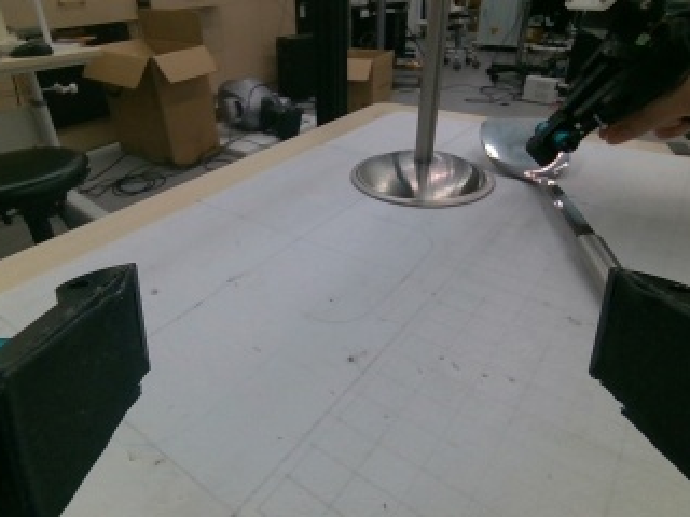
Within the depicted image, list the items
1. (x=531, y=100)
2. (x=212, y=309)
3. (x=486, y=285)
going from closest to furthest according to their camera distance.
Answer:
(x=212, y=309)
(x=486, y=285)
(x=531, y=100)

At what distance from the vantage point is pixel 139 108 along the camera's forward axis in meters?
2.18

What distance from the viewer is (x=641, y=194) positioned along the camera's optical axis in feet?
1.57

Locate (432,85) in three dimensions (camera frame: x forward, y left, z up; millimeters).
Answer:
(465, -85, 171)

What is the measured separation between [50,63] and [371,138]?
1.16 meters

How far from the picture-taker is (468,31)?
4.05 m

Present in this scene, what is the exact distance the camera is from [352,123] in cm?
69.5

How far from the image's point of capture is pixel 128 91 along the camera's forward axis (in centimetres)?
216.8

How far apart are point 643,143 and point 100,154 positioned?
2516mm

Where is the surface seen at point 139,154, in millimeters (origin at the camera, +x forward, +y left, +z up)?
(2358, 1063, 539)

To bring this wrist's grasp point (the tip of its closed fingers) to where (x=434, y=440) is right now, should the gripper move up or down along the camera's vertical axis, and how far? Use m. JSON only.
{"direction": "down", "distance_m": 0.081}

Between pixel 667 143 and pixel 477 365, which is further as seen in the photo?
pixel 667 143

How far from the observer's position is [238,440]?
22.8 cm

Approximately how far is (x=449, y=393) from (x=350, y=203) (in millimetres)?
243

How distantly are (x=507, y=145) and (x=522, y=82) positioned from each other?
10.763ft

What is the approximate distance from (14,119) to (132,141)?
0.63 m

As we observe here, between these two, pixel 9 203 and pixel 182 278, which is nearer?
pixel 182 278

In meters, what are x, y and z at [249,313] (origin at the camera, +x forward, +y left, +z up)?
(0.312, 0.065, -0.037)

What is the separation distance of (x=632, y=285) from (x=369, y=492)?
162 mm

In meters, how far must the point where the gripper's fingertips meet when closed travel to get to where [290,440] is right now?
0.14

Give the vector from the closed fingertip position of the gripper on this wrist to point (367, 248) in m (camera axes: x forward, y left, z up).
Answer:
(0.272, -0.014, 0.015)

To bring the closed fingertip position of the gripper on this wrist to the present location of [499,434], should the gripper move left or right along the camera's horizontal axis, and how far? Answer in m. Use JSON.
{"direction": "right", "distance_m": 0.072}

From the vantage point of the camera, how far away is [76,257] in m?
0.37

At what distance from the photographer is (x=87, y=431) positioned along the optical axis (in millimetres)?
67

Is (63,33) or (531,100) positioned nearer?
(63,33)

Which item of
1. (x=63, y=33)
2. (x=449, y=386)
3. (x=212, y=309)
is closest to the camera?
(x=449, y=386)

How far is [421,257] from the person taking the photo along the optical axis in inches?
14.69
